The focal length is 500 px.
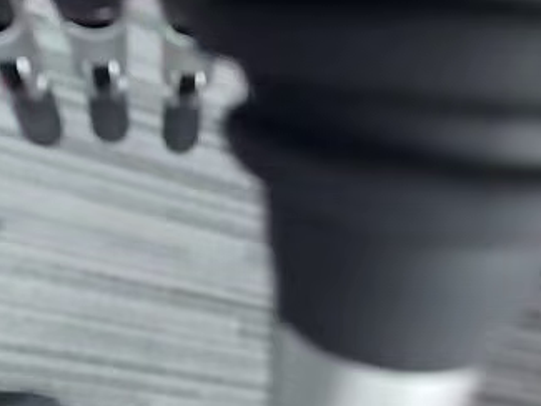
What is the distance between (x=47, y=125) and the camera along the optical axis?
0.181m

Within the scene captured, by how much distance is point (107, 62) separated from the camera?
14.8 centimetres

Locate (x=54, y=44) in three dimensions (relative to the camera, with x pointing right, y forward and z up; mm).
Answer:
(-283, 632, 211)

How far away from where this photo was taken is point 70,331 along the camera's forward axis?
565 millimetres

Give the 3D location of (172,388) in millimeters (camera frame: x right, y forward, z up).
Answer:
(-122, 608, -231)

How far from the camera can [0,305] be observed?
1.757 ft

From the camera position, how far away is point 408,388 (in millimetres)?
97

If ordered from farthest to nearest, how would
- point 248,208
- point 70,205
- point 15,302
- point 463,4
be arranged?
point 248,208 → point 70,205 → point 15,302 → point 463,4

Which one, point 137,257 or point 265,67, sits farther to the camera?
point 137,257

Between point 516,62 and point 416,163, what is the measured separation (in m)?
0.012

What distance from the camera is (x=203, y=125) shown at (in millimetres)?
713

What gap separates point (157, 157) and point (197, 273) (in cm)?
16.5

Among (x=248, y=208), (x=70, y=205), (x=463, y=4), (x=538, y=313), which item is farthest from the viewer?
(x=538, y=313)

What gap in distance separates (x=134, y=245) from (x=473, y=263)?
0.596 m

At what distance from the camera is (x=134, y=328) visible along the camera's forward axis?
601 millimetres

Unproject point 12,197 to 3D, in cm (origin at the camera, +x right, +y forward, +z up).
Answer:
(-31.2, 56.7, 0.9)

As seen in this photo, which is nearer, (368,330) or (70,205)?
(368,330)

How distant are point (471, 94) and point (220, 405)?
2.118ft

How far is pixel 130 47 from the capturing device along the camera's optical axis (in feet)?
2.233

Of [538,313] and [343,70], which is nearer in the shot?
[343,70]

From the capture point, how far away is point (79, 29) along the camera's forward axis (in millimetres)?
121

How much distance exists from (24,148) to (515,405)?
827 mm
